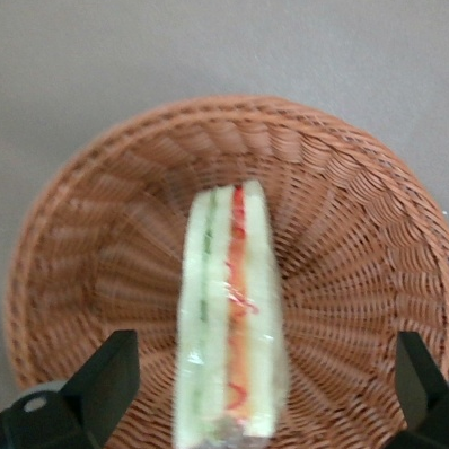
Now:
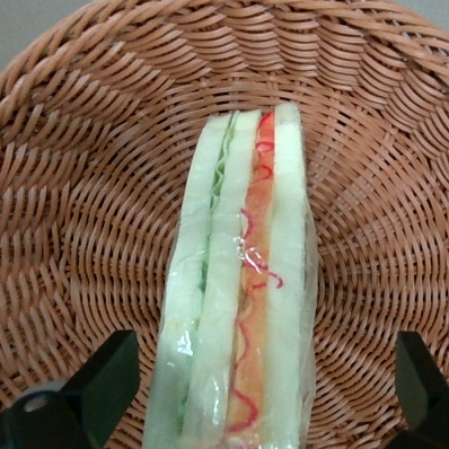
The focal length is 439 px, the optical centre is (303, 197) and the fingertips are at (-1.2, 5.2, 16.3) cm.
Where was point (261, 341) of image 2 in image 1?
[244, 350]
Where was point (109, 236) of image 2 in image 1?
[128, 285]
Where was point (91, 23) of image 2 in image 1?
[111, 141]
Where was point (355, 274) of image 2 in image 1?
[316, 296]
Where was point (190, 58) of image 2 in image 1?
[178, 152]
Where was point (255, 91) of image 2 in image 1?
[228, 169]
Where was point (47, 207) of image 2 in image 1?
[82, 269]
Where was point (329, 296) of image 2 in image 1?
[299, 313]
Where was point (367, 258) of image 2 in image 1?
[323, 284]
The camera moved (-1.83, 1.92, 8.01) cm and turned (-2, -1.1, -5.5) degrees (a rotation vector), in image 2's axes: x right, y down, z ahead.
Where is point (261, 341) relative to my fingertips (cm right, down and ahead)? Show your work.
Match in image 1: (244, 350)
Lens distortion: small
With the camera's turn undone = (244, 350) rotated by (2, 1.1, 5.5) degrees = (240, 327)
Parallax in x = 240 − 261 = -21 px
Pixels from centre = 240 − 303 = -63 px
Depth = (focal length × move right − pixels from centre × move ahead) ÷ parallax = (439 × (-1.83) − (-63) × 8.01) ÷ (-21) = (-803.37 − (-504.63)) ÷ (-21) = -298.74 ÷ (-21) = 14.2 cm
Right of the camera = (x − centre x) × depth ÷ focal length = (261 − 303) × 14.2 ÷ 439 = -1.4 cm
Down from the camera = (y − centre y) × depth ÷ focal length = (341 − 197) × 14.2 ÷ 439 = 4.7 cm
From the fingertips = (right, down, depth) − fingertips = (-1.4, 4.7, 14.2) − (-1.2, 5.2, 16.3) = (-0.2, -0.5, -2.1) cm
Would closing now pinch that exact spot? yes
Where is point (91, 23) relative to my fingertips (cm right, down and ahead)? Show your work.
Match in image 1: (111, 141)
Lens distortion: small
With the camera's turn undone = (111, 141) rotated by (2, 1.1, 5.5) degrees = (127, 108)
Parallax in y = 108 − 23 = 85 px
Pixels from centre = 108 − 197 = -89 px
Depth = (focal length × move down − pixels from centre × move ahead) ÷ parallax = (439 × 1.92 − (-89) × 8.01) ÷ 85 = (842.88 − (-712.89)) ÷ 85 = 1555.77 ÷ 85 = 18.3 cm
Right of the camera = (x − centre x) × depth ÷ focal length = (91 − 303) × 18.3 ÷ 439 = -8.8 cm
Down from the camera = (y − centre y) × depth ÷ focal length = (23 − 197) × 18.3 ÷ 439 = -7.3 cm
From the fingertips = (right, down, depth) − fingertips = (-8.8, -7.3, 18.3) − (-1.2, 5.2, 16.3) = (-7.6, -12.5, 2.0) cm
Would closing now pinch that exact spot? no
